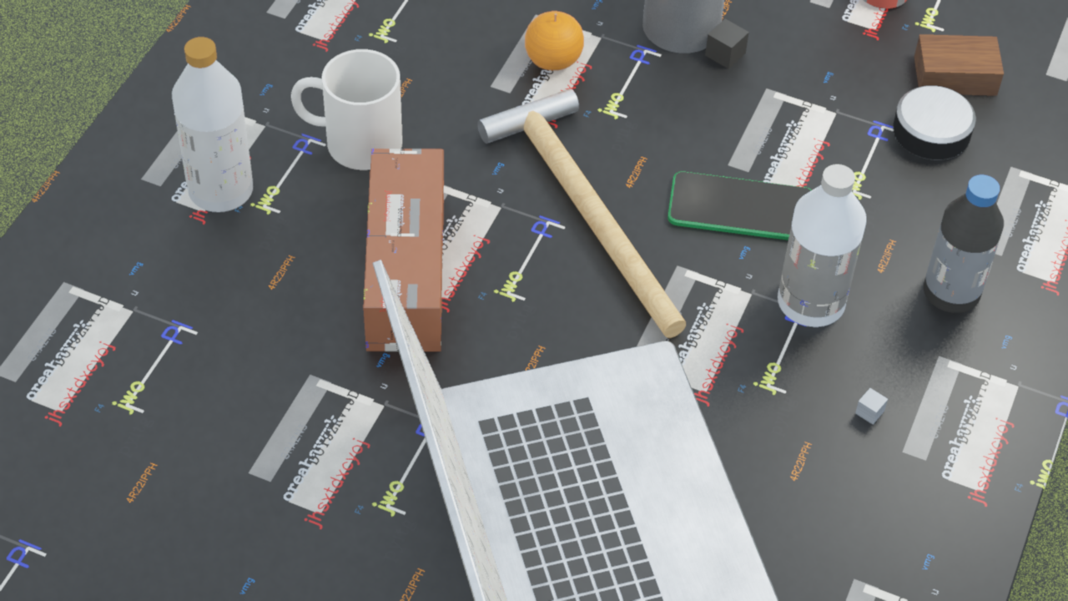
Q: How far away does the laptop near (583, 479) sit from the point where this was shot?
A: 1.86 meters
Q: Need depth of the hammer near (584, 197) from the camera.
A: 2.07 meters
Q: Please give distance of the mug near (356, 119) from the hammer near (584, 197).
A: 0.25 meters
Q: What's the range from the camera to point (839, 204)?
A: 1.88 meters
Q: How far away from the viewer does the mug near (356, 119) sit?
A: 2.05 meters
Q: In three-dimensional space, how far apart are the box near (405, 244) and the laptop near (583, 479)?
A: 0.30 meters
